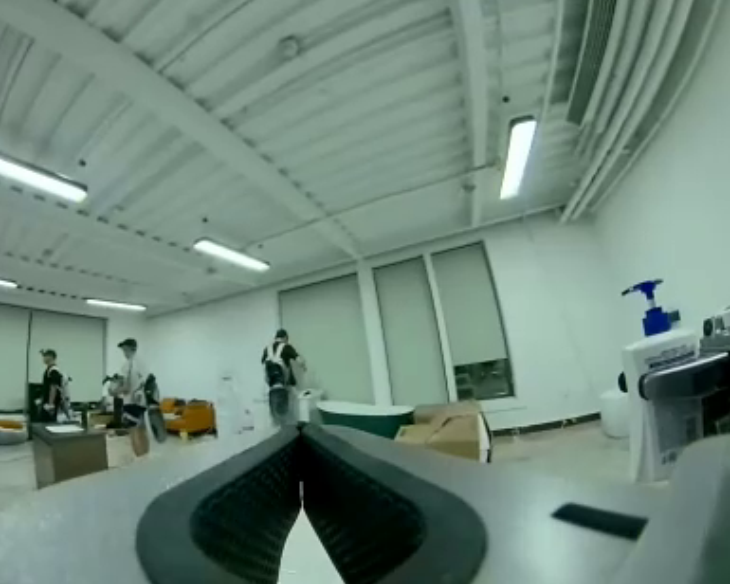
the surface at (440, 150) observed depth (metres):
2.48
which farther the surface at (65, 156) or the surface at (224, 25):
surface at (65, 156)
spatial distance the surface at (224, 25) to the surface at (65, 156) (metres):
1.62
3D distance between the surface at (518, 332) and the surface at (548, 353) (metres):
0.48
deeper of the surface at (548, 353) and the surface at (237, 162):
surface at (548, 353)
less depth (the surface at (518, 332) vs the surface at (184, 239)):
surface at (184, 239)
